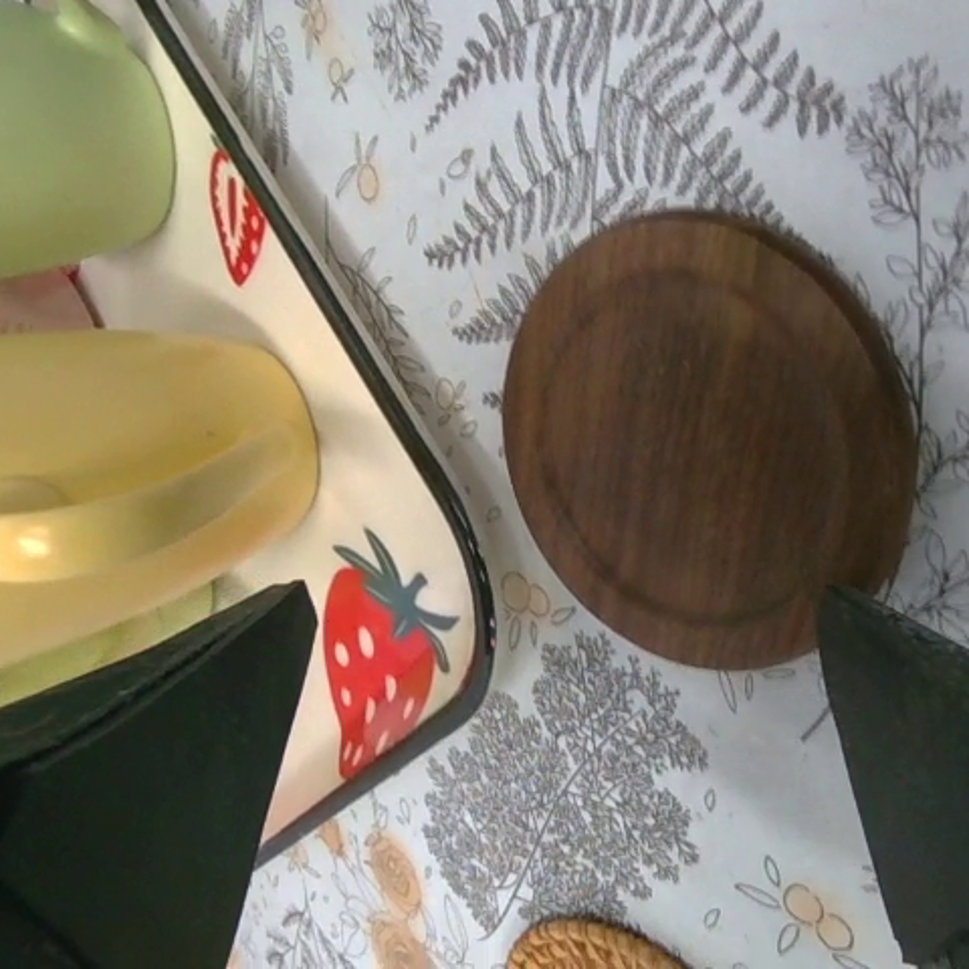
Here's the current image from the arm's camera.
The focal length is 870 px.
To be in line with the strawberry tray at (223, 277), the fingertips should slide 106mm to the left.
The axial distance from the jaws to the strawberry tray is 139mm.
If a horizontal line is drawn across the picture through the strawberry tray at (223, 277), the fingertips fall below it.
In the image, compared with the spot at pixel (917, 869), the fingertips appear higher.
